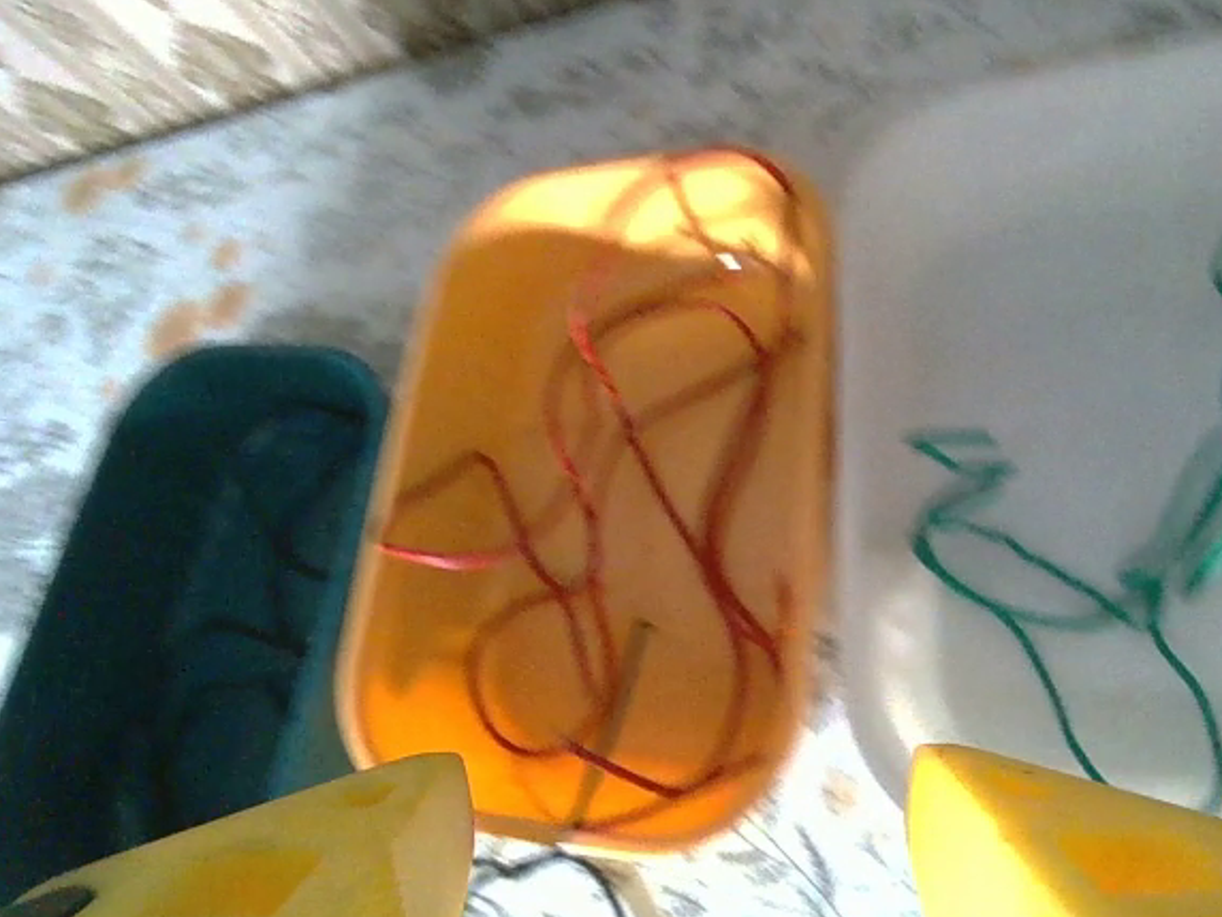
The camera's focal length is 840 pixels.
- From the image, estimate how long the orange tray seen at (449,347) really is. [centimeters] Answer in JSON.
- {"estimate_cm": 24.2}
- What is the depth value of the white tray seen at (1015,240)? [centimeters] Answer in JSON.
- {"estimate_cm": 32.2}
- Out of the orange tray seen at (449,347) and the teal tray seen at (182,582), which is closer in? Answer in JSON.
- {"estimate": "orange tray"}
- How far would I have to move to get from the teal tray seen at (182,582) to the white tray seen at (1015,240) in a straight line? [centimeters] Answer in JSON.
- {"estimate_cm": 40.9}
